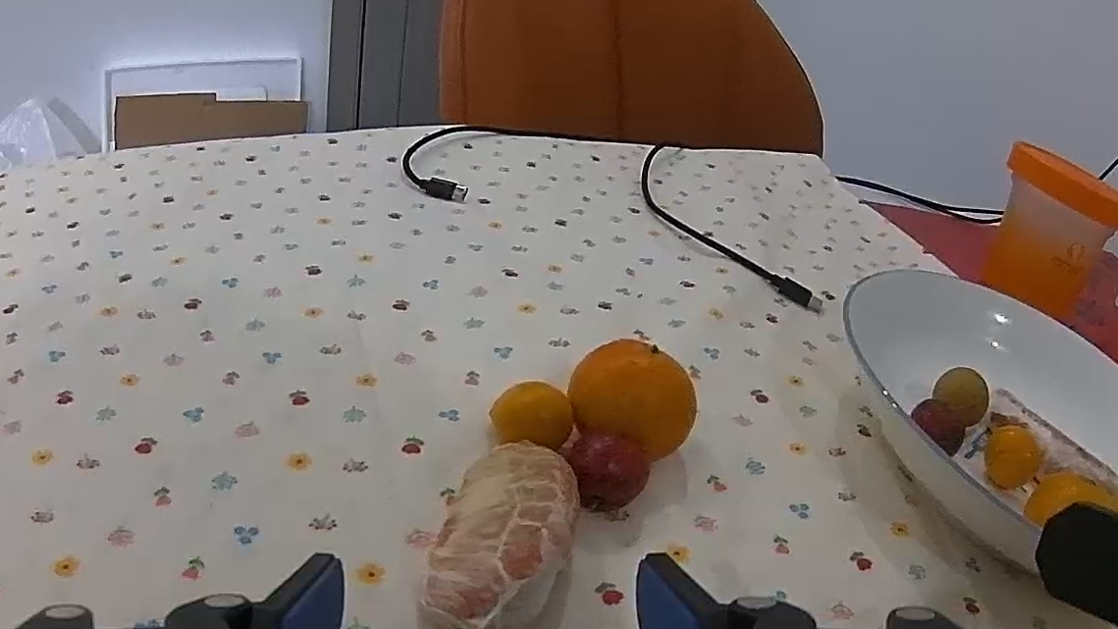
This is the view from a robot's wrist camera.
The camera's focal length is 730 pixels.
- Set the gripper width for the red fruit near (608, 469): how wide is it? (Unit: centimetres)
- To grasp the red fruit near (608, 469), the gripper must open about 2.3 cm.
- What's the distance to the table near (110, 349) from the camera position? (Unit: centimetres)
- The camera is separated from the table near (110, 349) by 25.8 cm.
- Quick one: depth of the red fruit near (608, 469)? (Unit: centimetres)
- Looking through the camera, the red fruit near (608, 469) is about 21.2 cm away.
